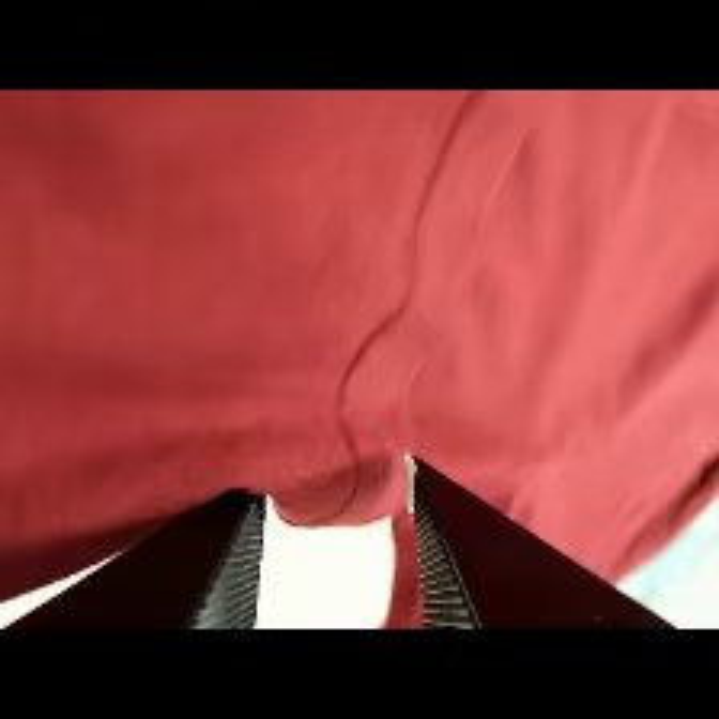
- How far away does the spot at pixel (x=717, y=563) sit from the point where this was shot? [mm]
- 477 millimeters
